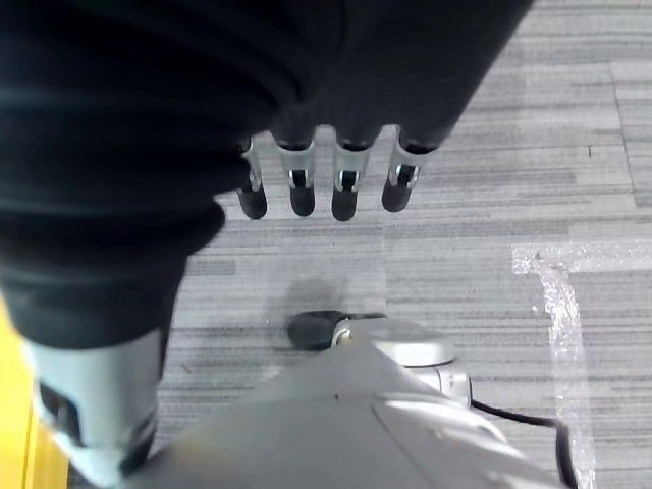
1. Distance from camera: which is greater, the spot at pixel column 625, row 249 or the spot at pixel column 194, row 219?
the spot at pixel column 625, row 249
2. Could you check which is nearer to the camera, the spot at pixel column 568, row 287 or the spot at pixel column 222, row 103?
the spot at pixel column 222, row 103
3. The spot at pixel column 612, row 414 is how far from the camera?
approximately 508 mm
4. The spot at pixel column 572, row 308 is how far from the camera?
approximately 535 mm
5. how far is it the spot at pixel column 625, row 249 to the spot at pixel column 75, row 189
approximately 738 mm
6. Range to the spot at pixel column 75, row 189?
approximately 44 mm
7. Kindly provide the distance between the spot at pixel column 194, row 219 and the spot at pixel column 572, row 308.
approximately 664 mm
